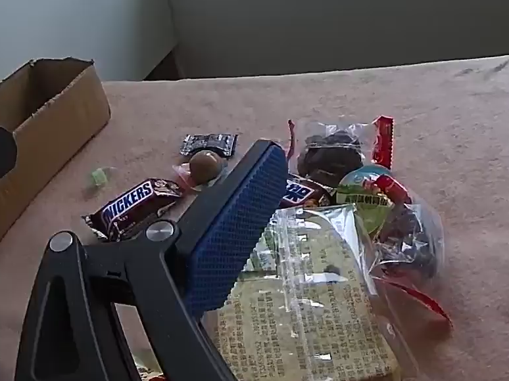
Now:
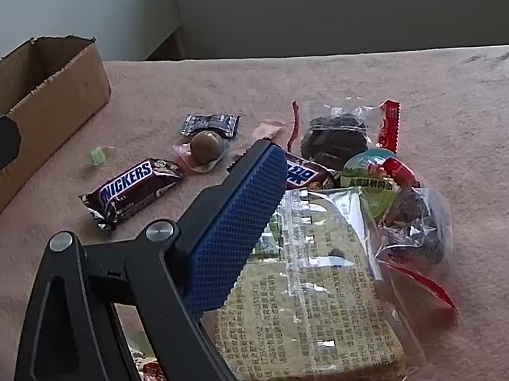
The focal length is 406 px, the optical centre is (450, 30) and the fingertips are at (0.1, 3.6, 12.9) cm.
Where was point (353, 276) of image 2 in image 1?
[348, 292]
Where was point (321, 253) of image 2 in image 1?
[317, 269]
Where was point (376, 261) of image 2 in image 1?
[370, 276]
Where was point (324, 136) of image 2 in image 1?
[319, 153]
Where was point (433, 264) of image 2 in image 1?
[427, 278]
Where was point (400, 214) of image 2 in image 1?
[394, 230]
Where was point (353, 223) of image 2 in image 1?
[348, 239]
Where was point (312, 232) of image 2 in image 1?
[307, 249]
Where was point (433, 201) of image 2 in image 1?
[425, 216]
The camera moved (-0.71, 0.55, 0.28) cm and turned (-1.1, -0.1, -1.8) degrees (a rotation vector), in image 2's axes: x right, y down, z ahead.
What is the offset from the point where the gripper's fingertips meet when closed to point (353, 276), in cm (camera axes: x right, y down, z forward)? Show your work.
In image 1: (348, 292)
Lens distortion: too large to triangulate
Depth by eye ≈ 15.1 cm
Right of the camera ≈ -4.3 cm
Down from the camera ≈ 10.9 cm
From the fingertips = (right, down, depth) - fingertips = (-4.3, 10.9, 15.1) - (0.1, 3.6, 12.9) = (-4.4, 7.3, 2.2) cm
Would closing now pinch that exact spot? no
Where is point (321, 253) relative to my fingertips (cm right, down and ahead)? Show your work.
In image 1: (317, 269)
Lens distortion: too large to triangulate
Depth by eye ≈ 15.9 cm
Right of the camera ≈ -5.9 cm
Down from the camera ≈ 10.3 cm
From the fingertips = (right, down, depth) - fingertips = (-5.9, 10.3, 15.9) - (0.1, 3.6, 12.9) = (-6.0, 6.7, 3.0) cm
Would closing now pinch that exact spot? no
